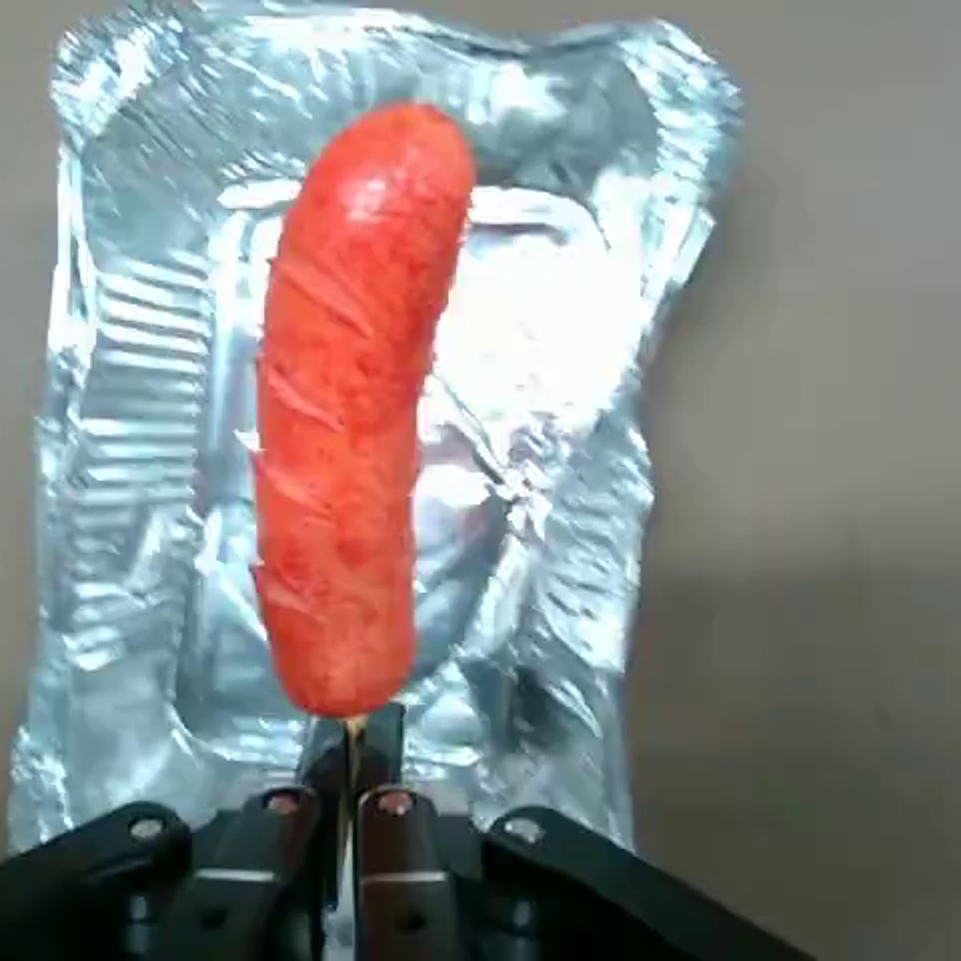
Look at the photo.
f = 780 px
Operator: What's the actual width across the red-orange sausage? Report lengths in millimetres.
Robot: 21
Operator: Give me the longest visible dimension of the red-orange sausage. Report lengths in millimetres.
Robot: 82
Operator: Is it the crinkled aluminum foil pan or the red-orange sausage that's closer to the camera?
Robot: red-orange sausage
